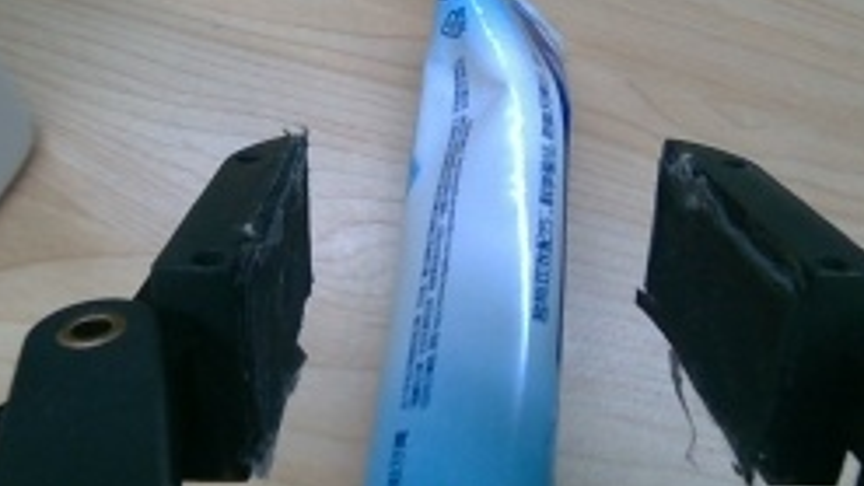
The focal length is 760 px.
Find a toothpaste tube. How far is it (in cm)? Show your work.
Pixel: (484, 277)
Endpoints: (404, 251), (565, 259)
Size in pixels = sqrt((565 - 404)**2 + (259 - 251)**2) = 161 px
Real size ~ 3.4 cm
Distance = focal length * real size / size in pixels = 760 * 3.4 / 161 = 16.0 cm
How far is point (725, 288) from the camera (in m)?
0.09
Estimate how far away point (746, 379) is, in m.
0.08
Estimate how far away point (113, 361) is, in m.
0.07
